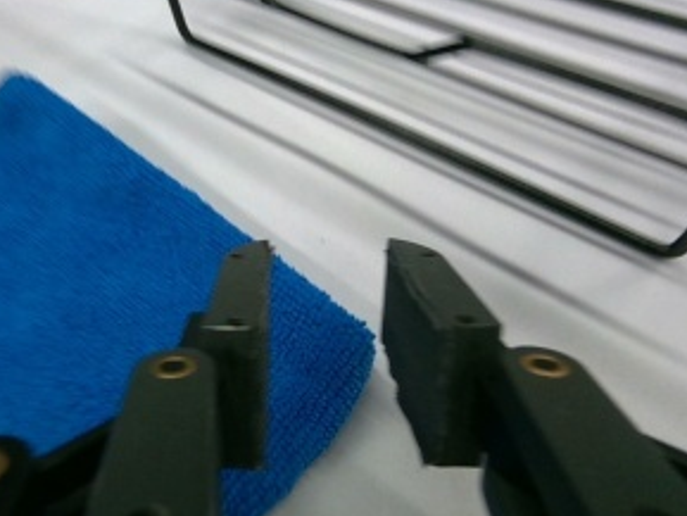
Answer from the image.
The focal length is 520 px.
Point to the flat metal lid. No flat metal lid in view, so I can't say.
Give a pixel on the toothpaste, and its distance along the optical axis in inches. I'd need a view that shows the toothpaste, and this one doesn't.
